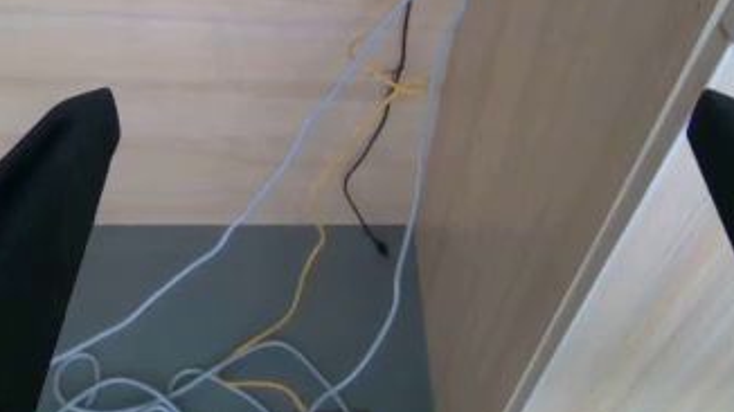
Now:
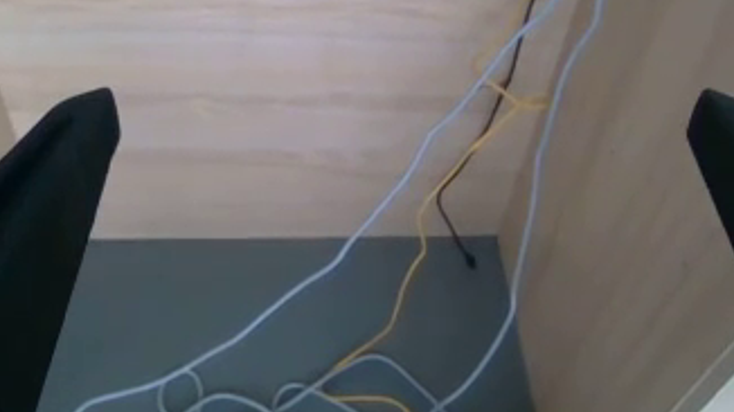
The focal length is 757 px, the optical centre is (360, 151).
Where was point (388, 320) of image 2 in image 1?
[292, 307]
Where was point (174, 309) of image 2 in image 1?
[80, 292]
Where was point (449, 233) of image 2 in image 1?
[357, 221]
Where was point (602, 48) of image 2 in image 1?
[475, 33]
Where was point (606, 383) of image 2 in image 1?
[474, 371]
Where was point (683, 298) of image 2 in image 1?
[520, 283]
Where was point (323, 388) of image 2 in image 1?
[219, 373]
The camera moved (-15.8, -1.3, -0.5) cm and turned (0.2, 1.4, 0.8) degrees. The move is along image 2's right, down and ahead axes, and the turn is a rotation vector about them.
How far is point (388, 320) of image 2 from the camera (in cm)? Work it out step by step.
In image 1: (292, 307)
Lens distortion: small
Without the rotation = (292, 307) rotated by (-0.2, -1.4, -0.8) degrees = (275, 311)
Shift in x = 275 - 388 = -113 px
Pixels from centre = 275 - 360 = -85 px
Depth = (focal length * move right - pixels from centre * move ahead) / shift = (757 * (-15.8) - (-85) * (-0.5)) / (-113) = (-11960.6 - 42.5) / (-113) = -12003.1 / (-113) = 106.2 cm
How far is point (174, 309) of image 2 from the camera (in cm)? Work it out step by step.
In image 1: (80, 292)
Lens distortion: small
Without the rotation = (80, 292) rotated by (-0.2, -1.4, -0.8) degrees = (61, 300)
Shift in x = 61 - 174 = -113 px
Pixels from centre = 61 - 360 = -299 px
Depth = (focal length * move right - pixels from centre * move ahead) / shift = (757 * (-15.8) - (-299) * (-0.5)) / (-113) = (-11960.6 - 149.5) / (-113) = -12110.1 / (-113) = 107.2 cm
